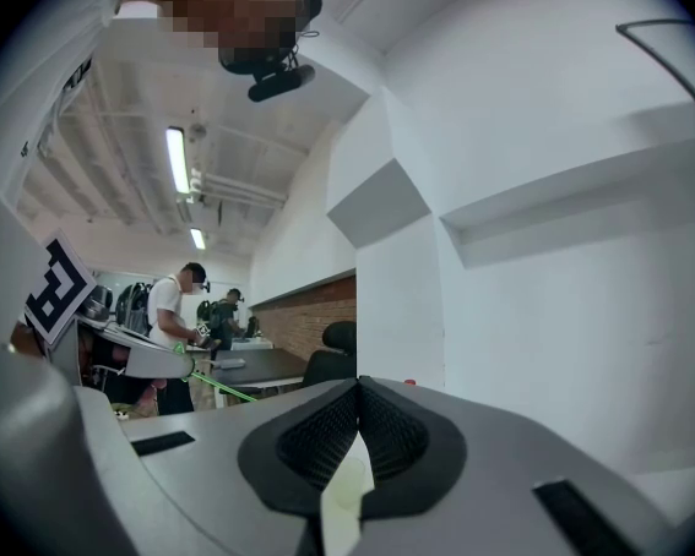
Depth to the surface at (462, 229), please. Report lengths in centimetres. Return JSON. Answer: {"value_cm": 56.8}
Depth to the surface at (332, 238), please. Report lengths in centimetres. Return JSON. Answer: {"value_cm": 113.1}
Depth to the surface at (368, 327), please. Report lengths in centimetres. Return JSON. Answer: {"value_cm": 67.8}
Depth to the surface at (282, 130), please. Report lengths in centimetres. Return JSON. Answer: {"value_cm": 157.7}
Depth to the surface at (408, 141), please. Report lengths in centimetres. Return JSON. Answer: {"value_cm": 52.2}
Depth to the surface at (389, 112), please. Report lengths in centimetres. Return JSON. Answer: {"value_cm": 51.3}
